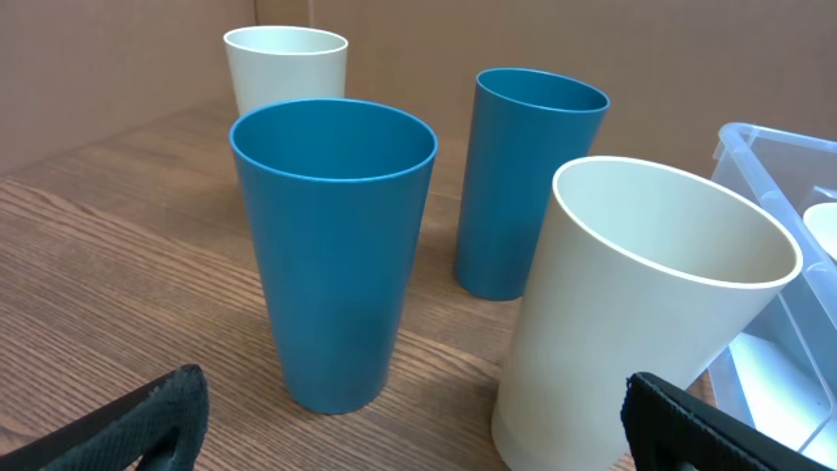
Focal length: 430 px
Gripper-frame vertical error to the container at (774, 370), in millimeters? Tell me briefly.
Shift 161 millimeters down.
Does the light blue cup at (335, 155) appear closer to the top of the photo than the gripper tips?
Yes.
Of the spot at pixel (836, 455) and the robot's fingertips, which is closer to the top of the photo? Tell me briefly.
The robot's fingertips are nearer the top of the photo than the spot at pixel (836, 455).
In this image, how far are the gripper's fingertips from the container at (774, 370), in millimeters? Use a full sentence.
The Euclidean distance from the gripper fingertips to the container at (774, 370) is 361 millimeters.
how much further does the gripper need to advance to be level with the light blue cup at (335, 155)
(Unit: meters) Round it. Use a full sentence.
Depth-wise, along the approach, the light blue cup at (335, 155) lies in front of the fingers by 0.16 meters.
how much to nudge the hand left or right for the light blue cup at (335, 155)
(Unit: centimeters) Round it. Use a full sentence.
In the left-right direction, the light blue cup at (335, 155) is displaced from the claw by 5 centimeters left.
